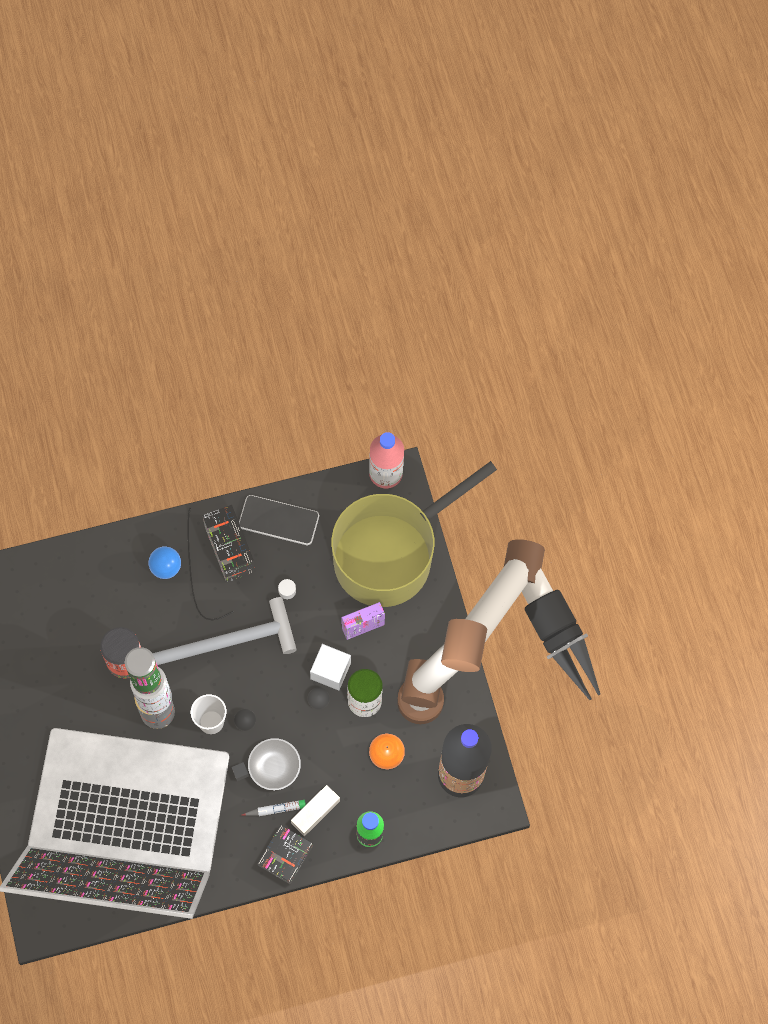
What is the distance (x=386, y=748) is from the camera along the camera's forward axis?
3746 millimetres

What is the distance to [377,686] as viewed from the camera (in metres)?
3.725

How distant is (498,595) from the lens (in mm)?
3493

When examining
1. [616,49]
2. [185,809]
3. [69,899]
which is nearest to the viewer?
[69,899]

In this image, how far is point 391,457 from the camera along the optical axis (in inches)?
151.94

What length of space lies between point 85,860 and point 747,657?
5.906ft

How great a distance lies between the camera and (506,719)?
4677mm

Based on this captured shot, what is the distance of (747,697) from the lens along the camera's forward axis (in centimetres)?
470.5

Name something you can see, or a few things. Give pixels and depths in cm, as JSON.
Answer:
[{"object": "box", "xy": [285, 854], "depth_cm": 370.9}, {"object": "can", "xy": [365, 692], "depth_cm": 372.1}]

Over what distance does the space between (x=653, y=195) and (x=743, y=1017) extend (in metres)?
2.092

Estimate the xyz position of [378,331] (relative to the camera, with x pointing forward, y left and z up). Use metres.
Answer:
(5.013, 0.014, 0.458)

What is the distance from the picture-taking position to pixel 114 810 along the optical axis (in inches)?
147.55

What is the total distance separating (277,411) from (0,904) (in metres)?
1.368

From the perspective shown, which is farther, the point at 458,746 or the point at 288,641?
the point at 288,641

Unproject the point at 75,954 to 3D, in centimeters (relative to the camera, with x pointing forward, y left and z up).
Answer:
(447.8, 70.0, -100.4)

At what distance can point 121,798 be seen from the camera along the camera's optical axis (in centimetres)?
375.6

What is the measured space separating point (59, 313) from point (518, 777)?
1649mm

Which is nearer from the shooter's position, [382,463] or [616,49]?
[382,463]
